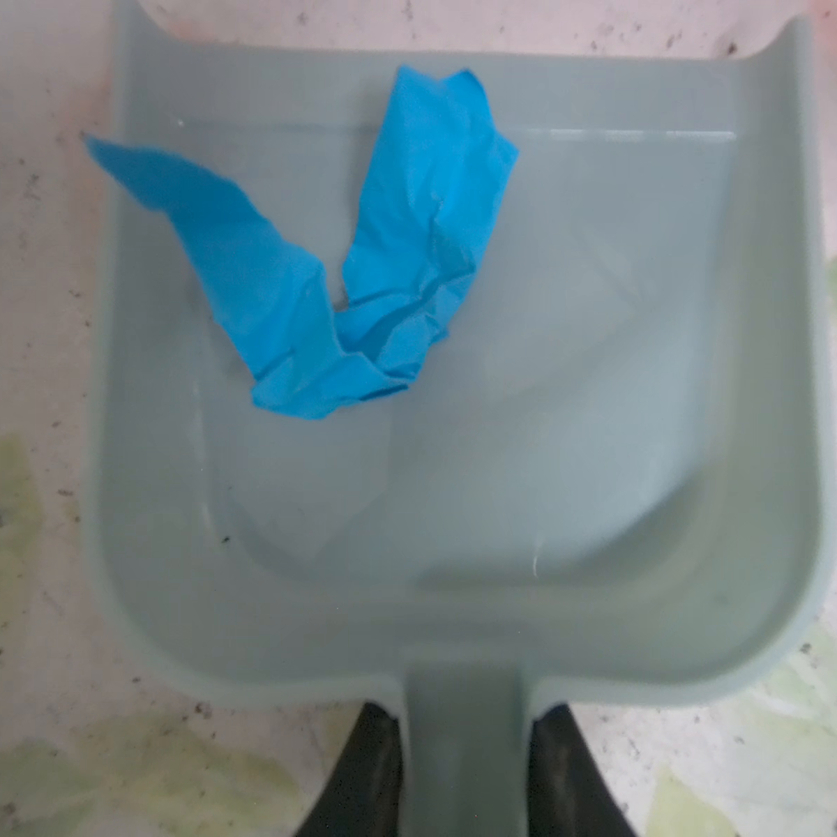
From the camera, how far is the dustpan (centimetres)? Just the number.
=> 9.9
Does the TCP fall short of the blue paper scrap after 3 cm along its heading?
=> No
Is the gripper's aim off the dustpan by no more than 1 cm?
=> No
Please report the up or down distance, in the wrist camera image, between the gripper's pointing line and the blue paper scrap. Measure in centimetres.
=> 5.6 up
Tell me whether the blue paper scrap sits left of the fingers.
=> Yes
